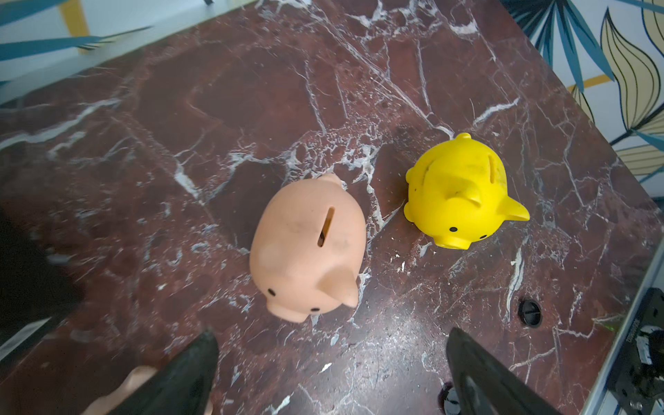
To crop away whatever lies beyond the peach rounded plastic piggy bank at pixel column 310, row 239, on the side opposite the bright yellow plastic pig, which edge of the image would you trim, left or right?
[a] left
[b] right

[a]

Sweeping a sheet leftward across the whole view, which ends up covered first: the bright yellow plastic pig or the peach rounded plastic piggy bank?
[a] the bright yellow plastic pig
[b] the peach rounded plastic piggy bank

[a]

